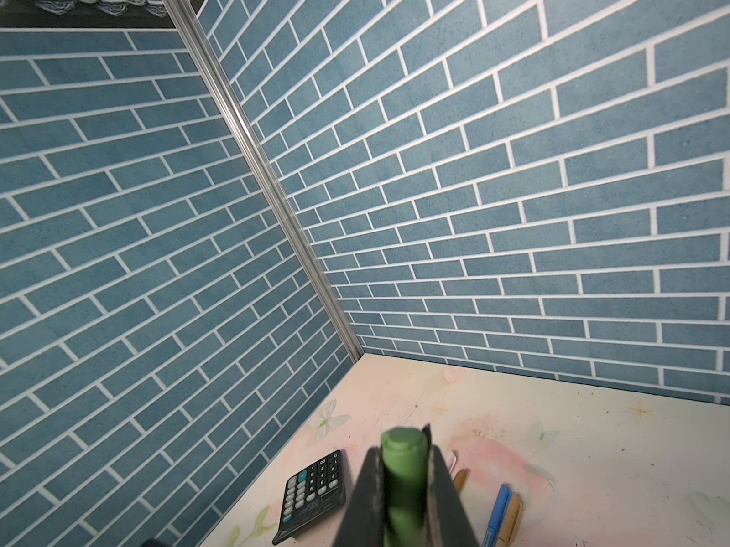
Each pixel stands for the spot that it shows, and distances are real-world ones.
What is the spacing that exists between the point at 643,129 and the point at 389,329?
619mm

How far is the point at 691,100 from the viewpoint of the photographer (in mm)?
289

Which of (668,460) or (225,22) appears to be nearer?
(668,460)

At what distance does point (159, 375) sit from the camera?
0.64m

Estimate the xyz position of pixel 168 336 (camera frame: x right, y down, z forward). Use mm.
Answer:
(-379, 119, 650)

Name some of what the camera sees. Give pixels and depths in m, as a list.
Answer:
- green cap (404, 477): 0.080 m

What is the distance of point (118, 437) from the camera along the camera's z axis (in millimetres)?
587

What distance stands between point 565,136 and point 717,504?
1.471 feet

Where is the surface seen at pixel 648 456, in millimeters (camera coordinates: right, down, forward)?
(391, 236, 371)

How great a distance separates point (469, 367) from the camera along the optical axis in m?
0.69

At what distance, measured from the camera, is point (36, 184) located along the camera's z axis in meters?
0.55

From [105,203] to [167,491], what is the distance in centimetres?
51.3

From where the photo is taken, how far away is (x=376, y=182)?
23.78 inches

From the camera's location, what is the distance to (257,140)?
77.5 centimetres

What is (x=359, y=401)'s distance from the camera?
74.3 centimetres

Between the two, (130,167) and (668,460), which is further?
(130,167)

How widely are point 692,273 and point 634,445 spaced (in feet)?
0.78

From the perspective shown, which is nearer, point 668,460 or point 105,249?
point 668,460
